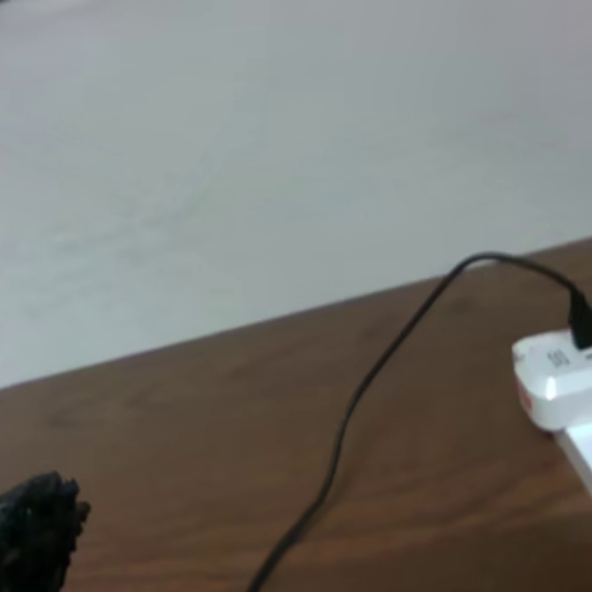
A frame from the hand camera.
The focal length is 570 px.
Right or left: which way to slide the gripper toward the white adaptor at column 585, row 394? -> right
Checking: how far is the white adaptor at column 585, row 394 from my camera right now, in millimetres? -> 321 mm
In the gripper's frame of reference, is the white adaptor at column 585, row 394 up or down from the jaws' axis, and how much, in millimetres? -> 105 mm down
